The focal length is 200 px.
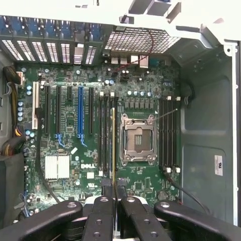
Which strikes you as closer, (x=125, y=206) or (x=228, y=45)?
(x=125, y=206)

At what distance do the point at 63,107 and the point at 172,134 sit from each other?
0.228m

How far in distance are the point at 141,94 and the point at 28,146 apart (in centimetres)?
24.0

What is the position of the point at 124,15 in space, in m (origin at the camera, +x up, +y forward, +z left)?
(0.129, 0.243, -0.004)

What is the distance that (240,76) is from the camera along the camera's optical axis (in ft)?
0.928

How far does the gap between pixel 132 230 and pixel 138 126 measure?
315mm

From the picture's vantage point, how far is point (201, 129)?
365 millimetres

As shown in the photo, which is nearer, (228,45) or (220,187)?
(228,45)

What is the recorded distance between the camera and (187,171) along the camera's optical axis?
399 mm

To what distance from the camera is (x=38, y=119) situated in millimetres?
340

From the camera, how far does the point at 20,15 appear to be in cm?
21.5

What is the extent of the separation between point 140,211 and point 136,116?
31.1 centimetres

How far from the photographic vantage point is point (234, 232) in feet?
0.267

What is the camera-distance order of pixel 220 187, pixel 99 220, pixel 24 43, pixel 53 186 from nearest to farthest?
1. pixel 99 220
2. pixel 24 43
3. pixel 220 187
4. pixel 53 186

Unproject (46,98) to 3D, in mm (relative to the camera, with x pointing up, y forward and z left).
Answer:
(41, 357, 137)

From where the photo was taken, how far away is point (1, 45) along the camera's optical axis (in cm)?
28.0

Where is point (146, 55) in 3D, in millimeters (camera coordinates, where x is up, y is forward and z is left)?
(123, 381, -49)

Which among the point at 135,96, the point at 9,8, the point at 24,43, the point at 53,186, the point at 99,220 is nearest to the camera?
the point at 99,220

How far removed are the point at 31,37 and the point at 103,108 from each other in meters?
0.178

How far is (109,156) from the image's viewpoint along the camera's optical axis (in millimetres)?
384

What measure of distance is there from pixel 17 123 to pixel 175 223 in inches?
13.06

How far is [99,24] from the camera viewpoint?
0.247 metres

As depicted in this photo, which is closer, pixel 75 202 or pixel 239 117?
pixel 75 202
